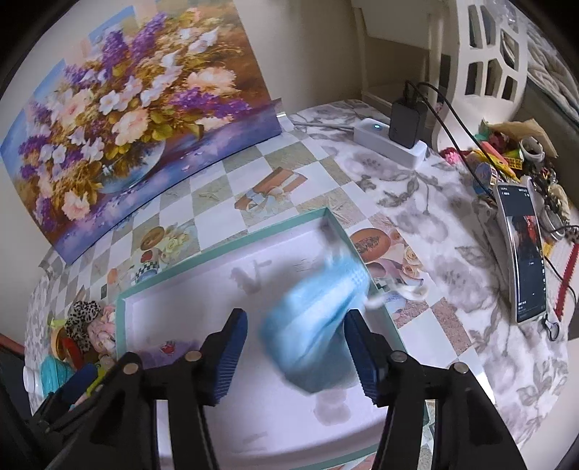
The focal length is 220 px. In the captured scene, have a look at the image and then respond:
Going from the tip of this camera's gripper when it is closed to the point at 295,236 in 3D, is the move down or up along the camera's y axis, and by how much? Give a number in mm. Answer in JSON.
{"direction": "up", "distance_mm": 57}

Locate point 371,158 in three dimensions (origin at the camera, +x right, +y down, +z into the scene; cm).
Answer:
(11.8, -14.6, 29.9)

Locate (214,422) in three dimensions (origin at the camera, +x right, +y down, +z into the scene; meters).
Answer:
(-0.080, 0.168, 0.165)

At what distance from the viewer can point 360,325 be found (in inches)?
3.78

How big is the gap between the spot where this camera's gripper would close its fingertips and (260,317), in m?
0.094

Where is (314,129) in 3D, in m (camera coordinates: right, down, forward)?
(0.039, -0.228, 0.358)

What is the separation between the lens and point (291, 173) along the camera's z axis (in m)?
0.306

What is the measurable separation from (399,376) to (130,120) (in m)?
0.456

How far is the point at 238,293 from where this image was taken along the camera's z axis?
23.1 centimetres

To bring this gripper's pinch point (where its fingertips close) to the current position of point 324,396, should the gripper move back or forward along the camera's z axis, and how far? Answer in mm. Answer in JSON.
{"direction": "forward", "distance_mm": 38}

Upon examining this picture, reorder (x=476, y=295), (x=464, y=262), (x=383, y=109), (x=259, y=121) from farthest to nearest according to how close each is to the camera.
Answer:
(x=383, y=109)
(x=259, y=121)
(x=464, y=262)
(x=476, y=295)

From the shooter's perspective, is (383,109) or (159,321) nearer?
(159,321)

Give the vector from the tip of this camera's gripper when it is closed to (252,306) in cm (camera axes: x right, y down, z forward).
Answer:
(-4.3, 1.6, 9.1)

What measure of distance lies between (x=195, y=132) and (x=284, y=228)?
0.252 metres

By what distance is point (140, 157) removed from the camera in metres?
0.298

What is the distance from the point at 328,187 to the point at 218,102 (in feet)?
0.789

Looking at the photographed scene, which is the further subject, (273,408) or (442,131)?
(442,131)

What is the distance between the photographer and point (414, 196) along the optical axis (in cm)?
25.3

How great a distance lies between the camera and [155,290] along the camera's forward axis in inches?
9.53

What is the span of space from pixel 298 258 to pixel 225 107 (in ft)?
0.944

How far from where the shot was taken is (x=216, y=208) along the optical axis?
29.8 cm

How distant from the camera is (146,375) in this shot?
6.3 centimetres

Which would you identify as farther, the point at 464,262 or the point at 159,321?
the point at 159,321

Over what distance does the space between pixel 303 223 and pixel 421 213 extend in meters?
0.149

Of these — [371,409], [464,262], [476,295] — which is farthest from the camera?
[464,262]

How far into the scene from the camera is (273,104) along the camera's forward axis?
0.329 metres

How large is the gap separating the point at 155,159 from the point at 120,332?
28.9 cm
